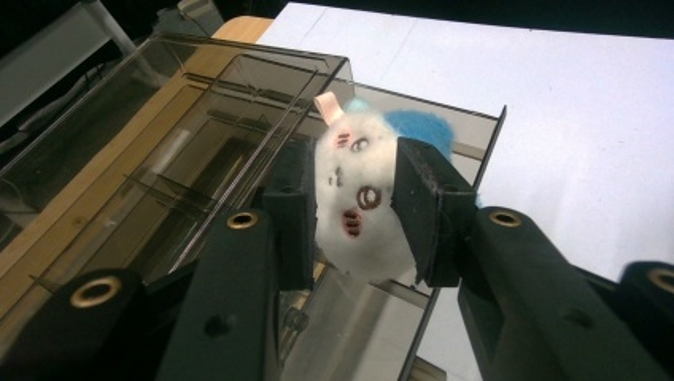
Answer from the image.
Prompt: If I'm looking through this camera, how far away is the fluffy white-and-blue plush toy at pixel (358, 197)?
A) 108 mm B) 64 mm
Response: A

Prompt: Which has the lower depth value, point (560, 243) or point (514, 56)?
A) point (560, 243) B) point (514, 56)
Response: A

Prompt: Point (317, 329) is how far from the camera?
A) 198 mm B) 99 mm
Response: A

